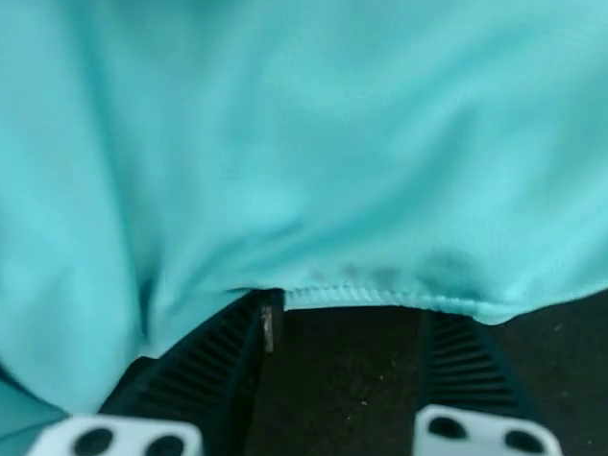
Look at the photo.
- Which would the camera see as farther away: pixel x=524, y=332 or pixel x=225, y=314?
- pixel x=524, y=332
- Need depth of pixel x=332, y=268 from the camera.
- 12.1 cm
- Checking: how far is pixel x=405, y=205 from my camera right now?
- 11.2 cm
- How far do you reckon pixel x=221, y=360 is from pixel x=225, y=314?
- 1.6 cm
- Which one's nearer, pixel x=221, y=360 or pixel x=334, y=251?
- pixel x=221, y=360
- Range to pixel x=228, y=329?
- 10.8 cm
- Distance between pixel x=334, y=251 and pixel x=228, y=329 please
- 3.5 cm
